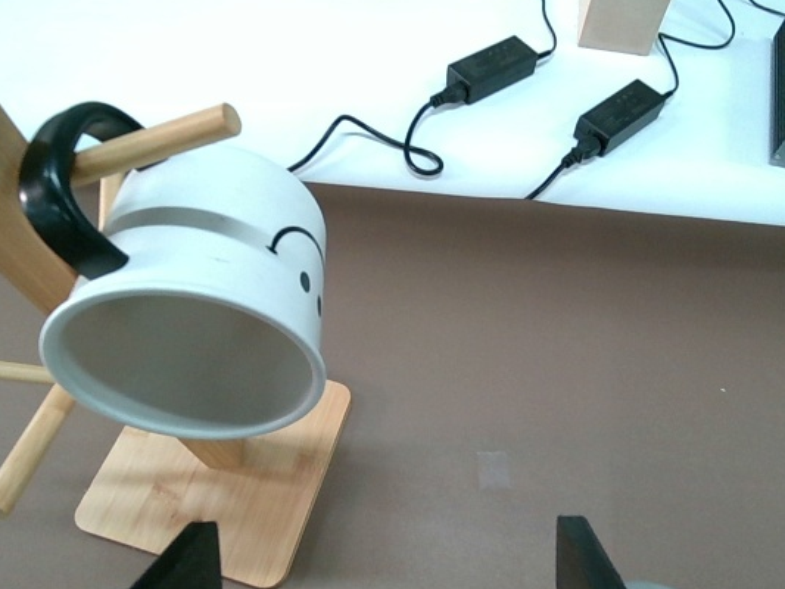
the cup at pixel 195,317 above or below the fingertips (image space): above
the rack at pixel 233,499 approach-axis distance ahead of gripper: 246 mm
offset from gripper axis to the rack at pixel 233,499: 133 mm to the left, then 95 mm down
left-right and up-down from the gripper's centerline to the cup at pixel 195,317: 89 mm to the left, then 54 mm up
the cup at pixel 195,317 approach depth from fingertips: 83 mm
